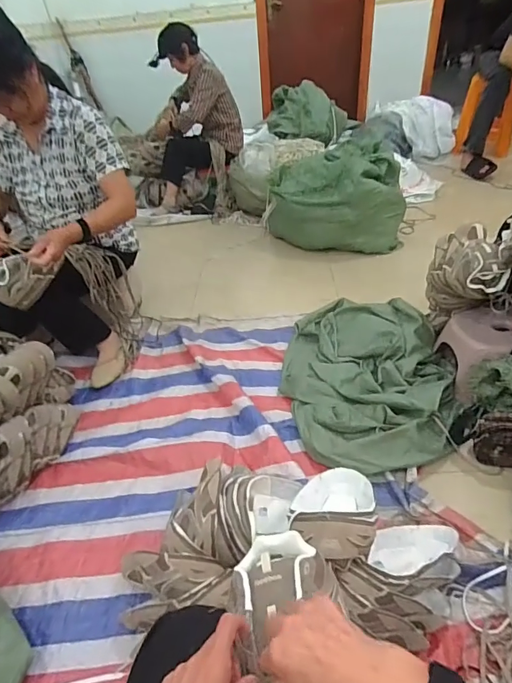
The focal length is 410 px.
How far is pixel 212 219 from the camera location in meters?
2.250

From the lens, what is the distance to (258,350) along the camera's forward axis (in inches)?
55.44

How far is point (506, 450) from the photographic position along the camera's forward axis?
3.116ft

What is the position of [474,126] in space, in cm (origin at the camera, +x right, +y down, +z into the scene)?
(125.1, -123.2, 234.6)

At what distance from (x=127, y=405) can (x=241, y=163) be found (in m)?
1.494

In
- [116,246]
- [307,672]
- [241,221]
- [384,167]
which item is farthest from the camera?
[241,221]

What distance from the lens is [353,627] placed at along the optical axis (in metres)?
0.351

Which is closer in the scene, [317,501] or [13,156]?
[317,501]

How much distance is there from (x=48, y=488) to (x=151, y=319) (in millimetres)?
697

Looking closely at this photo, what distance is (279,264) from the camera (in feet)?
5.997

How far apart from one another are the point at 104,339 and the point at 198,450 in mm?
532

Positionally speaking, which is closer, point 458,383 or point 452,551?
point 452,551

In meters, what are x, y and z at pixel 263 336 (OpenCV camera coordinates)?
(0.026, -0.016, 1.455)

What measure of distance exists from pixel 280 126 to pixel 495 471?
2098 mm

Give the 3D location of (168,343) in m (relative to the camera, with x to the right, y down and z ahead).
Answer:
(-0.317, 0.007, 1.487)

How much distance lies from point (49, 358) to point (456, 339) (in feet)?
3.707

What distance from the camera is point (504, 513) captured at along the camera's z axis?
91.5 centimetres

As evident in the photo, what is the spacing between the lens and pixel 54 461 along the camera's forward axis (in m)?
1.076

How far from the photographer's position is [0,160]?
1192mm

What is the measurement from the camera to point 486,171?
2.318 meters

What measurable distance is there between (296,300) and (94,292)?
0.768 m

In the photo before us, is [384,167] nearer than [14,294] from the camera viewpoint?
No

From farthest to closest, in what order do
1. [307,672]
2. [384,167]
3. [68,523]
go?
[384,167]
[68,523]
[307,672]
